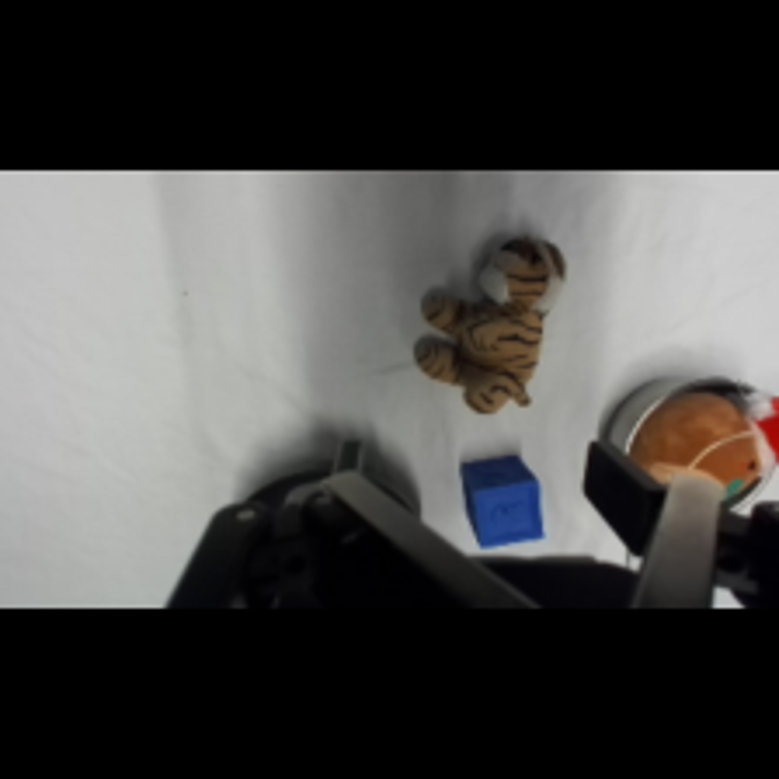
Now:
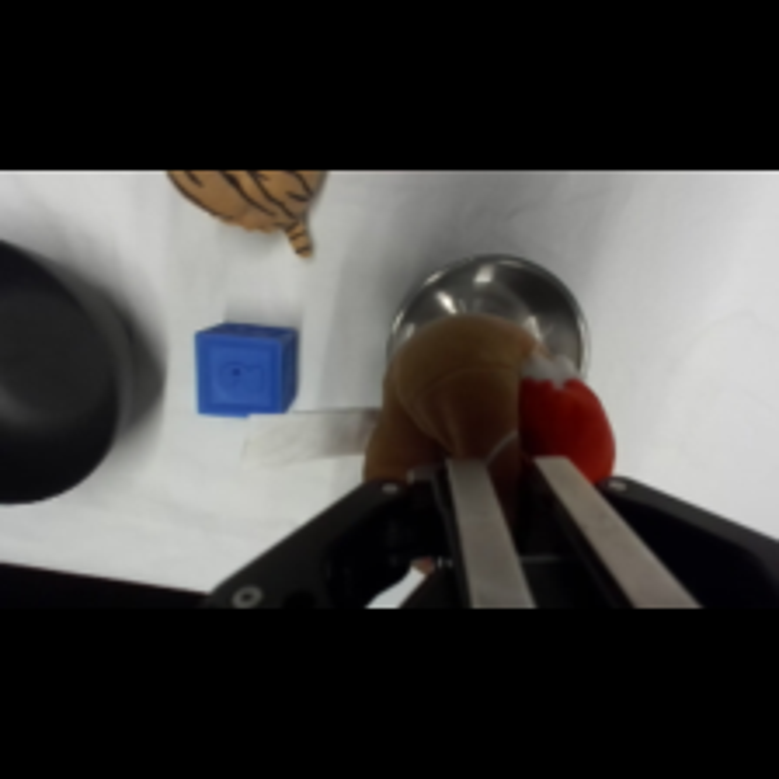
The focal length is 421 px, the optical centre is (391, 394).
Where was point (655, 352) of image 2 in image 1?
out of view
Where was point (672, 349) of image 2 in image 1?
out of view
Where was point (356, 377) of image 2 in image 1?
[569, 479]
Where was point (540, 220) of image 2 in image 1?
[699, 328]
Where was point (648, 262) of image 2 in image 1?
out of view
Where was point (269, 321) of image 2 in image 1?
[496, 455]
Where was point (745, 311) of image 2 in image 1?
out of view
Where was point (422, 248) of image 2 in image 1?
[608, 373]
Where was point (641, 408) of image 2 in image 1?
out of view
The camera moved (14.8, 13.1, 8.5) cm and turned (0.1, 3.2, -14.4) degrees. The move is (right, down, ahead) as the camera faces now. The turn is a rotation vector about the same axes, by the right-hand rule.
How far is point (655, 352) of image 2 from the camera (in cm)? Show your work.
Same point in image 1: out of view, so can't triangulate
Estimated depth ≈ 32.2 cm
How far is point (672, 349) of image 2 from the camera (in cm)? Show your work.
Same point in image 1: out of view, so can't triangulate
Estimated depth ≈ 32.1 cm
